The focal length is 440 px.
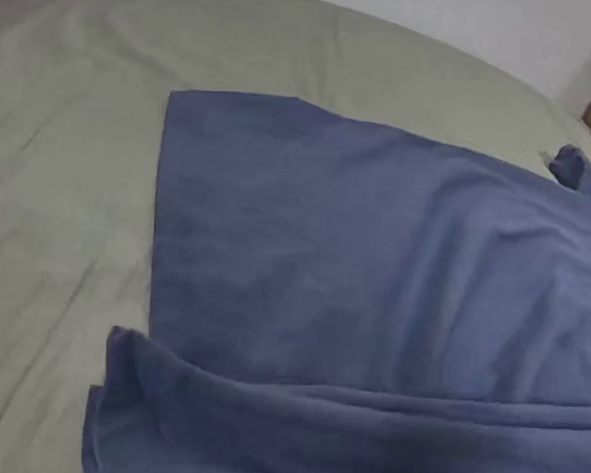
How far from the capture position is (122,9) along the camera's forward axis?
1.836 ft

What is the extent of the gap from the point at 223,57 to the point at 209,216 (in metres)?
0.276

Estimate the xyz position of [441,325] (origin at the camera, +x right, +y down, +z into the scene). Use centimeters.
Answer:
(7.9, 4.2, 22.8)

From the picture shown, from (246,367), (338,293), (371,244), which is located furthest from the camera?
(371,244)

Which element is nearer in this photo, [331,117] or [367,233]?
[367,233]

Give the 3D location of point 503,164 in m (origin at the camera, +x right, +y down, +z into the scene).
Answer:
(0.218, -0.086, 0.440)

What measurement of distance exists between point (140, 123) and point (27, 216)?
123mm

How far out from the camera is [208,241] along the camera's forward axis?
22.6 centimetres

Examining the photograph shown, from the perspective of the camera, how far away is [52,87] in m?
0.329

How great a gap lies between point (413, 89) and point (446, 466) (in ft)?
1.569

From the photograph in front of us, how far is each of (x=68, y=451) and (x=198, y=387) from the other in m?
0.056

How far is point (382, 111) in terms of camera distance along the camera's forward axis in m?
0.445

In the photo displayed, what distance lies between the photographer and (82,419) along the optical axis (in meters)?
0.137

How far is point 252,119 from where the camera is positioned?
34.6 centimetres

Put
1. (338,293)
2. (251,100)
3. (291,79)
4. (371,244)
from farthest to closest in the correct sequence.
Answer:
1. (291,79)
2. (251,100)
3. (371,244)
4. (338,293)

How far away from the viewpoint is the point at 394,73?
581mm

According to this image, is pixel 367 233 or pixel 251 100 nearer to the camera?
pixel 367 233

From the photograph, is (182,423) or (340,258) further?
(340,258)

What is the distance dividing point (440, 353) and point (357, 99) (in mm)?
304

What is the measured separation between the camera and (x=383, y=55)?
2.127ft

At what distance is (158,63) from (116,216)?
0.796 ft

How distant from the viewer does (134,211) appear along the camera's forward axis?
23.0cm

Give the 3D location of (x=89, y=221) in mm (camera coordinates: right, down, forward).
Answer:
(-107, -12, 215)
